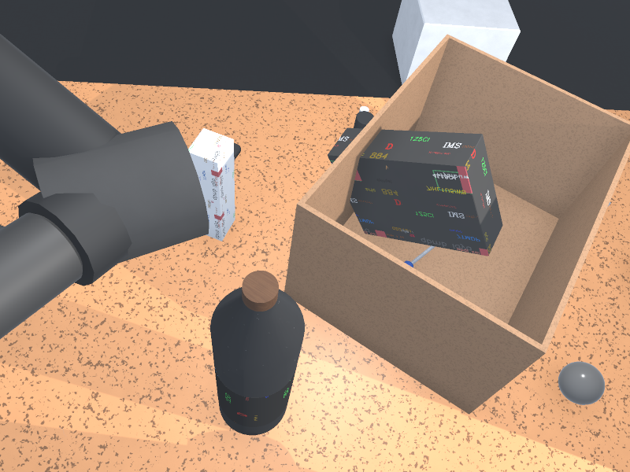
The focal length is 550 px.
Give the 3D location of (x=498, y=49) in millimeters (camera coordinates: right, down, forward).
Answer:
(656, -667, 1954)

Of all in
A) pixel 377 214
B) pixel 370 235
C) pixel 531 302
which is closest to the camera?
pixel 531 302

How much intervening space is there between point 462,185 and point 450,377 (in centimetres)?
24.0

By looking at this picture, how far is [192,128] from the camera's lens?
3.109 feet

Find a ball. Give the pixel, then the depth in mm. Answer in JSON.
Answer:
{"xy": [581, 383], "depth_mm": 711}

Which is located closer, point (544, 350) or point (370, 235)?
point (544, 350)

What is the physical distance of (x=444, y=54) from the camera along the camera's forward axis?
83.2 cm

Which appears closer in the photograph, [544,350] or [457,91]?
[544,350]

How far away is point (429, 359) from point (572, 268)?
200 mm

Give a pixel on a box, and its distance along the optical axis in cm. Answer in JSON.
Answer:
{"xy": [216, 178], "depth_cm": 70.5}

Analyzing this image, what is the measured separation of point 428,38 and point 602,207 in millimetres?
1404

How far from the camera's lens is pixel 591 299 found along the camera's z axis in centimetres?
84.6

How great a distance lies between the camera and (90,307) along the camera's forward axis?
0.747 meters

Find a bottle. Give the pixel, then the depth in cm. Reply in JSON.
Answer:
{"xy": [256, 352], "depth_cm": 47.5}

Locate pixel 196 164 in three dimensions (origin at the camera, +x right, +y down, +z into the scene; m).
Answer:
(-0.151, -0.092, 0.696)

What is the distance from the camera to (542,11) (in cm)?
250.2

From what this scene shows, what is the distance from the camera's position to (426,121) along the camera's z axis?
941 mm

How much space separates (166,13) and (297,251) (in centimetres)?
185.2

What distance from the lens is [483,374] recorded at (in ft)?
2.085

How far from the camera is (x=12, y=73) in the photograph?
1.365 feet
